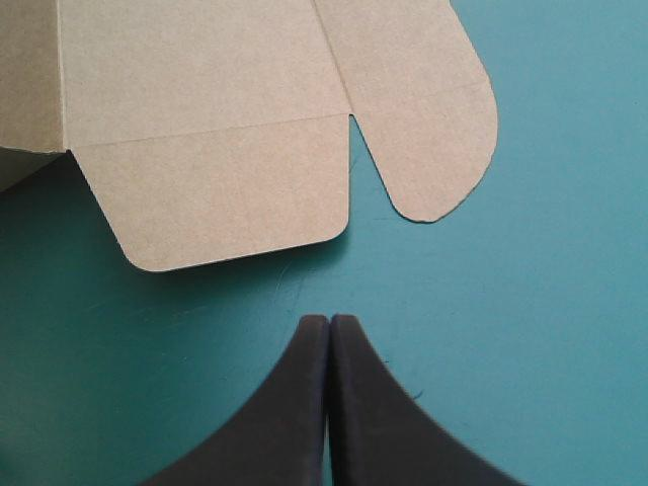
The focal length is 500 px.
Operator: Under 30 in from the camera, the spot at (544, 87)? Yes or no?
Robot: yes
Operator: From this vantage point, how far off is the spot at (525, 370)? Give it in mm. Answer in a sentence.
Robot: The camera is separated from the spot at (525, 370) by 270 mm.
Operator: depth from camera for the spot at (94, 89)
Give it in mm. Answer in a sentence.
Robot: Along the camera's viewing axis, the spot at (94, 89) is 328 mm out.
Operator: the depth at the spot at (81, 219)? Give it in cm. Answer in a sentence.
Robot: Measured from the camera, the spot at (81, 219) is 32.2 cm away.
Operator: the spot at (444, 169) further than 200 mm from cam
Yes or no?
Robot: yes
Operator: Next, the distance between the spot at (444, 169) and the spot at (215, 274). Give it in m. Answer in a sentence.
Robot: In the real scene, the spot at (444, 169) and the spot at (215, 274) are separated by 0.160 m, point to point.
